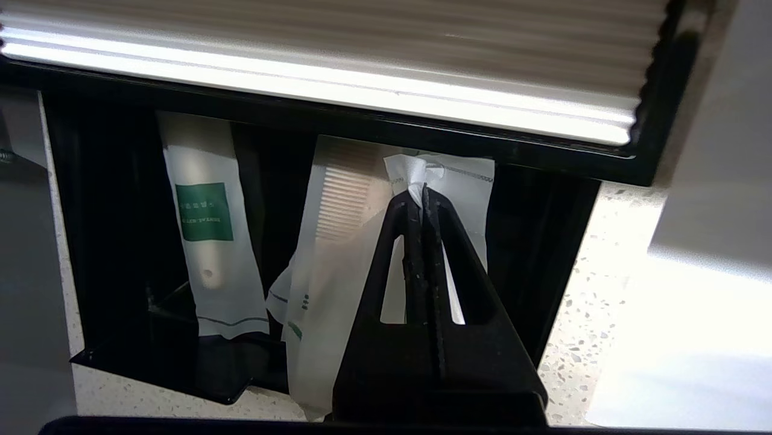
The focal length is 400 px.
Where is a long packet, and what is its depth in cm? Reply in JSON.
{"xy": [208, 242], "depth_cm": 18.3}
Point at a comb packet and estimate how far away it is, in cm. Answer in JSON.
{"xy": [337, 242], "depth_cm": 16.4}
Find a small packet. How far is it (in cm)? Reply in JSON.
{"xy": [450, 180], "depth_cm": 13.9}
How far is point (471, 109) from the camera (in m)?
0.117
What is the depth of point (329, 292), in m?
0.173
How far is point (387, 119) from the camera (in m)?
0.115
